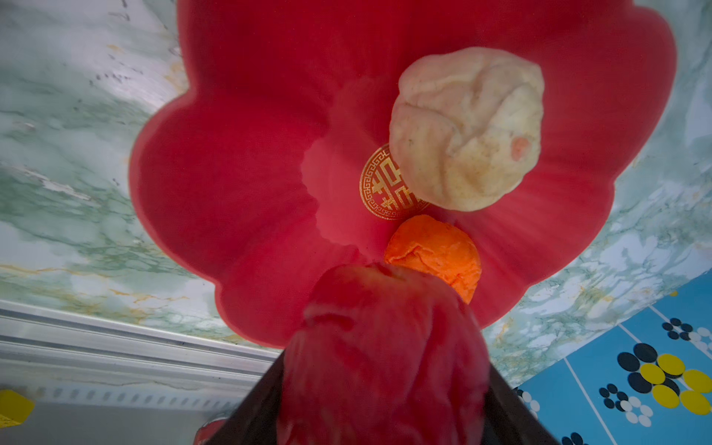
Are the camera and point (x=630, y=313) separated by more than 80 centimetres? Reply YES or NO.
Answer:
NO
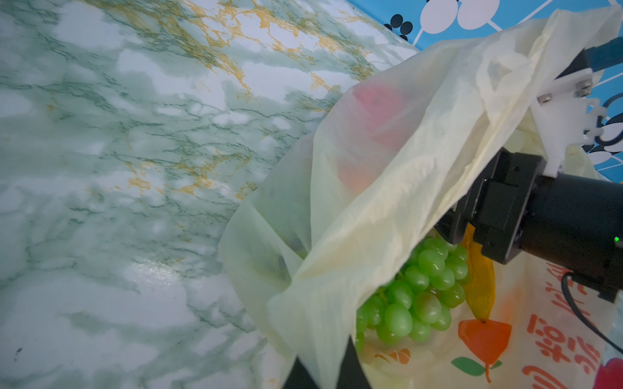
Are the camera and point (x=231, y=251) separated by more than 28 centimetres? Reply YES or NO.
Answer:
NO
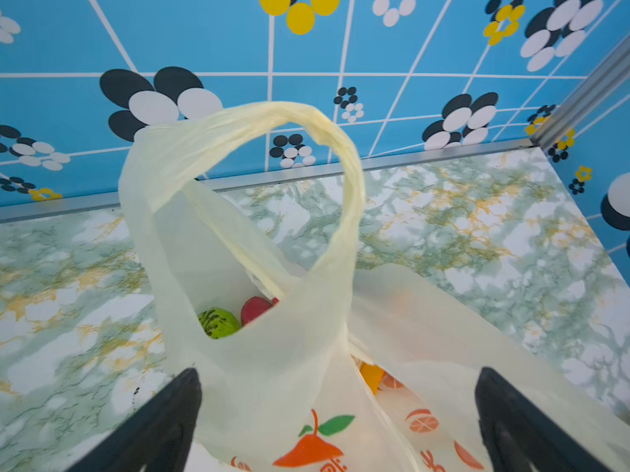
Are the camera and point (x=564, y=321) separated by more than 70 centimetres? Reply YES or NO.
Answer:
NO
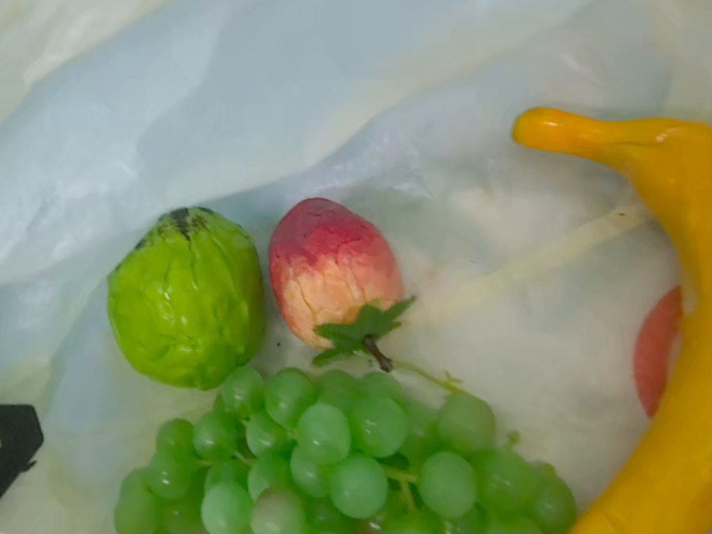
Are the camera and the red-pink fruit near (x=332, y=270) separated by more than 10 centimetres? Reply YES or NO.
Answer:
YES
